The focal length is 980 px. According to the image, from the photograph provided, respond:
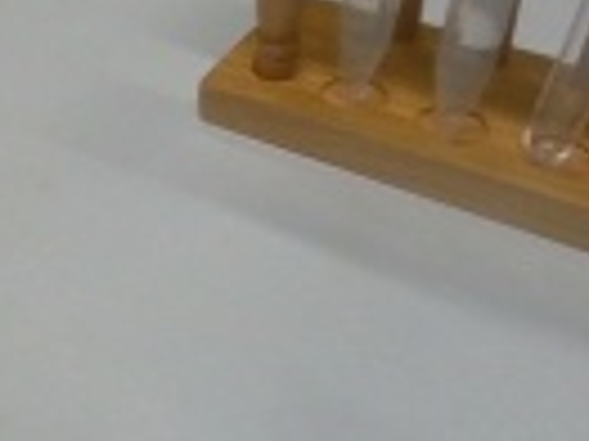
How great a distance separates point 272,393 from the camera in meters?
0.23

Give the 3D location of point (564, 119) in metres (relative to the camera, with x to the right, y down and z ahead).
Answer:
(0.070, -0.027, 0.265)

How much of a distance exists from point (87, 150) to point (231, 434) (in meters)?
0.11

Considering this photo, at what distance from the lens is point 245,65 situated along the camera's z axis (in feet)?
1.00

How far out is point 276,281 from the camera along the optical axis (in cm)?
25.6

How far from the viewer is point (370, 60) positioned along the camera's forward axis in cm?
27.9

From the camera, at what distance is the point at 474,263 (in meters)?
0.27

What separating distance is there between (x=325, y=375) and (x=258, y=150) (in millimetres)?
86

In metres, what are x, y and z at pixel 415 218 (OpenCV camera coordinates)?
(0.033, -0.001, 0.277)

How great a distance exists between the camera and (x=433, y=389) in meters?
0.23

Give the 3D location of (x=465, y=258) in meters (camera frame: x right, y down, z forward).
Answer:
(0.044, 0.009, 0.266)

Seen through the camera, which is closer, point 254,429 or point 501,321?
point 254,429

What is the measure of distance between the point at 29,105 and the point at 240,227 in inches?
3.46

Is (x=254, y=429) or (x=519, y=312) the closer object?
(x=254, y=429)

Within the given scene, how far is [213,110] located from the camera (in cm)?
29.9

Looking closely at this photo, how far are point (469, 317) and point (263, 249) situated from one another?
2.17 inches

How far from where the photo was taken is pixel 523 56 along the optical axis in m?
0.31

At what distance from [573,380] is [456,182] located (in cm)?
6.3

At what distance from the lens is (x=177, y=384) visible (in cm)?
22.9
